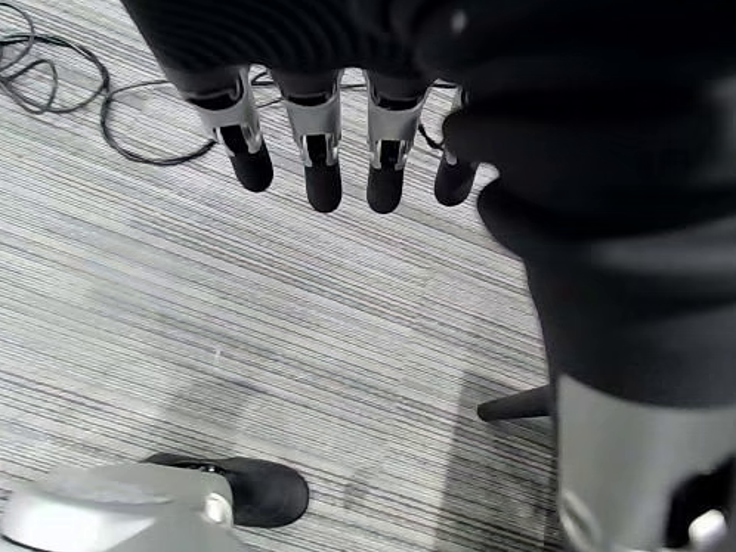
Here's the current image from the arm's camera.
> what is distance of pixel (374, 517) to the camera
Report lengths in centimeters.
I'd say 50.2 centimeters.
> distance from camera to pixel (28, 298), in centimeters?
Roughly 48.9 centimeters.
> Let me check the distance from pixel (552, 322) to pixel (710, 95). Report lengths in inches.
roughly 1.3 inches
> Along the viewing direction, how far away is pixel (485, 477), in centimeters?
53.8 centimeters or so.
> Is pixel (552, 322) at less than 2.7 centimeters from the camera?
Nope
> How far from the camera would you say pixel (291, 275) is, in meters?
Depth: 0.567 meters.
